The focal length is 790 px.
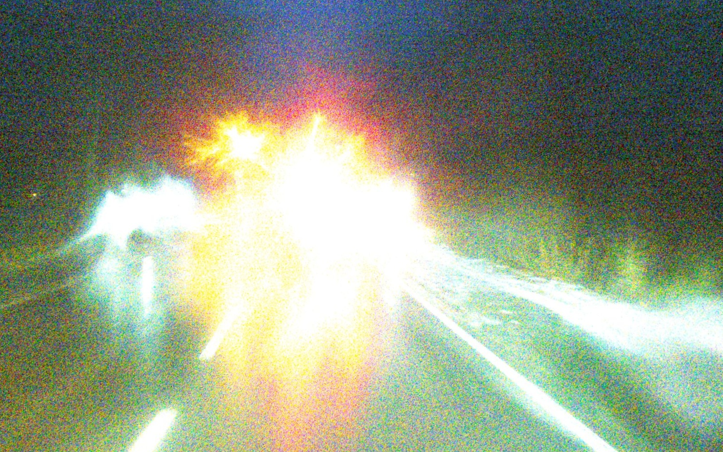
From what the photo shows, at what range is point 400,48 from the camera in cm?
4159

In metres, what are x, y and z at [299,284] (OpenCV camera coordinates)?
(-1.56, 1.41, 19.87)

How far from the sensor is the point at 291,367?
24.8 ft

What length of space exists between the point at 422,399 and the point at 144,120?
106ft

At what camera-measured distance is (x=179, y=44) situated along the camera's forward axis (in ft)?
91.6

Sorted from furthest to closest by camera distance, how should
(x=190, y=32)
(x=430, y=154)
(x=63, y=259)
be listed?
(x=430, y=154) → (x=190, y=32) → (x=63, y=259)

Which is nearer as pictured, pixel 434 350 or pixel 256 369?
pixel 256 369

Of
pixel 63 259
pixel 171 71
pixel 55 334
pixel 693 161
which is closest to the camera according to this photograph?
pixel 55 334

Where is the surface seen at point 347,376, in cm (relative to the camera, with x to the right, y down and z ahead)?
(-13, 131, 729)

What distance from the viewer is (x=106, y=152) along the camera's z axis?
32.2 metres

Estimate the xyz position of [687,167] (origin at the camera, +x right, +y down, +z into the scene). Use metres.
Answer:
(4.03, -0.69, 9.84)

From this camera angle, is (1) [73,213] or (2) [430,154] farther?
(2) [430,154]

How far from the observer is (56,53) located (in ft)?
79.2

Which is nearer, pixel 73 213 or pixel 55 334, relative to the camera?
pixel 55 334

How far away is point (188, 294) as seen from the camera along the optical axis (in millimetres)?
31021

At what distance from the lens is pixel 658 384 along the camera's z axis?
23.8 ft

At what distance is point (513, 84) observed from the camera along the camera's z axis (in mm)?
21589

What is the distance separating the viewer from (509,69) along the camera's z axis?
20655mm

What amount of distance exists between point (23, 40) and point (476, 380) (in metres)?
19.0

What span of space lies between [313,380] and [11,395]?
255 centimetres

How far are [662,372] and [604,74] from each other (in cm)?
1388

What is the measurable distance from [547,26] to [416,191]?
13909 millimetres

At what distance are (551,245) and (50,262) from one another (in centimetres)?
1128
